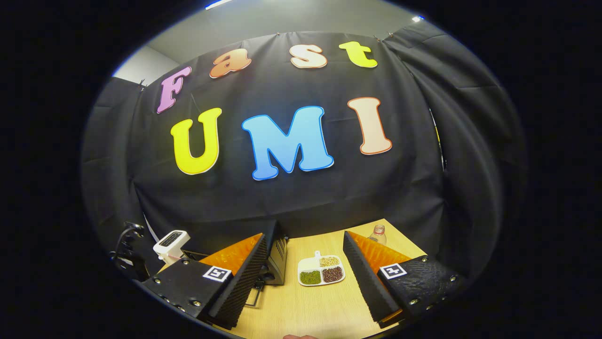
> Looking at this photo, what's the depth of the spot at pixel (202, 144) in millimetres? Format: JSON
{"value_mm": 536}
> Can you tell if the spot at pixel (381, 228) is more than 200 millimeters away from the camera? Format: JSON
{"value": true}
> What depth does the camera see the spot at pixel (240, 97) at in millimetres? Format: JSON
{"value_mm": 512}
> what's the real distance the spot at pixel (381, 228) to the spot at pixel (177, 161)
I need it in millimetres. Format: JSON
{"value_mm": 855}
